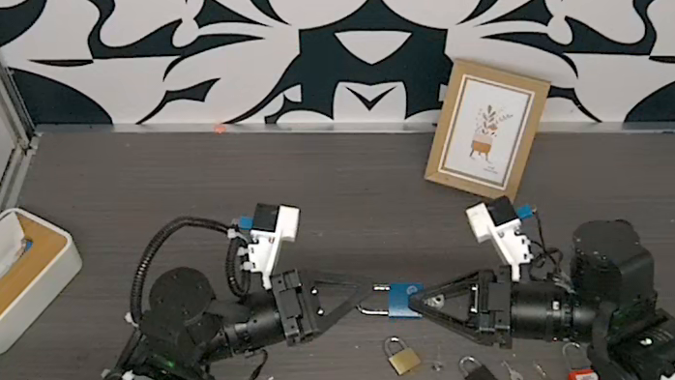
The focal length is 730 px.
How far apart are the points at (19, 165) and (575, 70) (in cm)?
95.1
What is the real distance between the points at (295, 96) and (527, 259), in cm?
61.8
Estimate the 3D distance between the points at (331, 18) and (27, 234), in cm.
54.5
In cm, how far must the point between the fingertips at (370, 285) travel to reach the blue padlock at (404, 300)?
3.9
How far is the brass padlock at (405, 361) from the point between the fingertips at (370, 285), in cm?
25.3
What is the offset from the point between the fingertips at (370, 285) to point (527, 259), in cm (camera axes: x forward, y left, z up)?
-2.3, -15.7, 2.9
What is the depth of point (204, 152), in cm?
123.4
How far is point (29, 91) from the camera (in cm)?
123.2
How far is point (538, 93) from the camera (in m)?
1.077
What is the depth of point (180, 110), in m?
1.250
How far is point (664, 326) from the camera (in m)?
0.650
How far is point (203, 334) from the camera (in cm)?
67.6
